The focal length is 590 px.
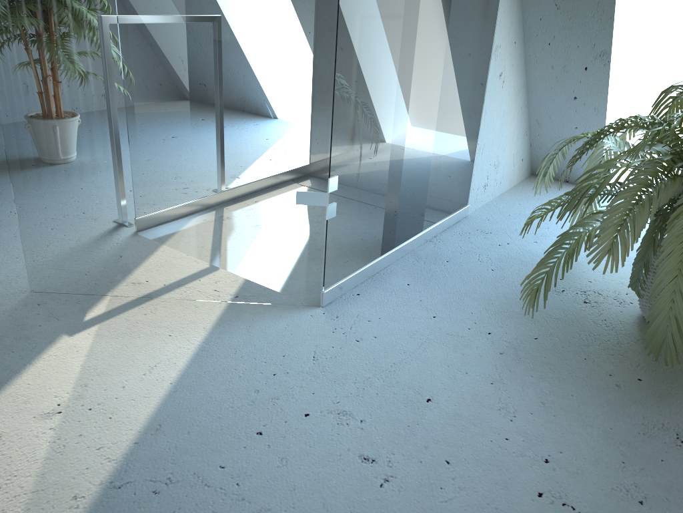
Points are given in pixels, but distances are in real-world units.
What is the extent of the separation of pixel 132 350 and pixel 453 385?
0.95 m

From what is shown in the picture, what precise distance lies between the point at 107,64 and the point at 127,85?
8 centimetres

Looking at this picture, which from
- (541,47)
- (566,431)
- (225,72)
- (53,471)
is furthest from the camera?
(541,47)

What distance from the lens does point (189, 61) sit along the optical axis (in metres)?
1.72

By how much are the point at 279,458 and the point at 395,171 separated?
1.20 meters

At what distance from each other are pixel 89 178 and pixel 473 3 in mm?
1614

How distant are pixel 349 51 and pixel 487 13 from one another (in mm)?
1043

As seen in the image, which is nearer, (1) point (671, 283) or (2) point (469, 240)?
(1) point (671, 283)

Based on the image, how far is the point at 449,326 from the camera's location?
1999 mm

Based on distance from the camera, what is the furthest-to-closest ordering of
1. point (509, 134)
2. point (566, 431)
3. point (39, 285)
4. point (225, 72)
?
point (509, 134), point (39, 285), point (225, 72), point (566, 431)

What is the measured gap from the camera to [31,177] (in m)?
1.87

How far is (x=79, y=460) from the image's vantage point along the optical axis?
136 cm

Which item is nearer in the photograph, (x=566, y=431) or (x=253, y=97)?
(x=566, y=431)

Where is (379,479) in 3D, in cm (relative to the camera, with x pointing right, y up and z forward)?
(9, -51, 136)

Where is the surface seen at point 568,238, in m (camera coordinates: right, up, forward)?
(0.69, 0.05, 1.79)

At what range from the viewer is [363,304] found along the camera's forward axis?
2.10m

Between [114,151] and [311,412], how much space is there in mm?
1005

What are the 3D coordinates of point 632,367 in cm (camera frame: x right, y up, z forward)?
(90, -35, 184)

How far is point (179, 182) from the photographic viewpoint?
6.16 ft

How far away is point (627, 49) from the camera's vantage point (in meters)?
3.05

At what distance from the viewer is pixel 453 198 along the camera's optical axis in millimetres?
2792

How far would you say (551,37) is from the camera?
2863 mm

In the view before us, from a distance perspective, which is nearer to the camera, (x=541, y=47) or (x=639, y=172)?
(x=639, y=172)
